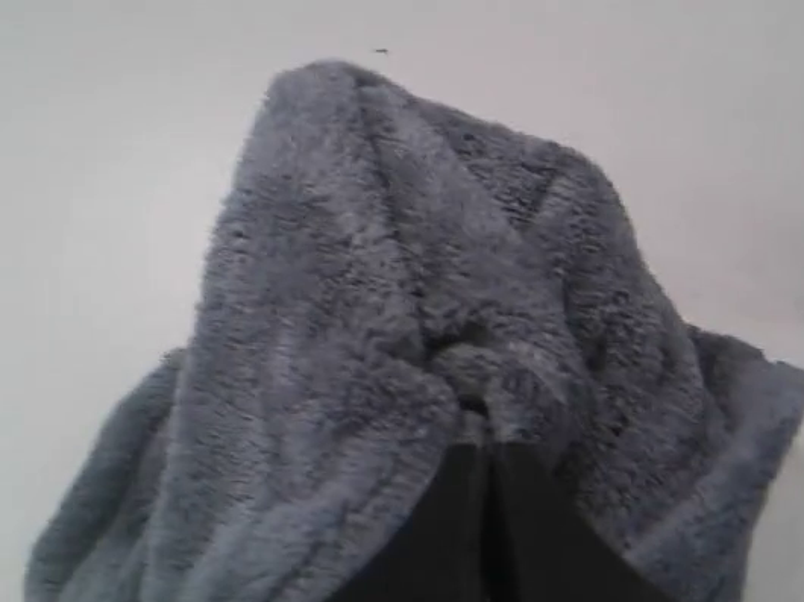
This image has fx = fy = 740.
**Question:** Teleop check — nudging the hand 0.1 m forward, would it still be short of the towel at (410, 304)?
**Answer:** no

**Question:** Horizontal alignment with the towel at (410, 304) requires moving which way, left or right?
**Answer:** left

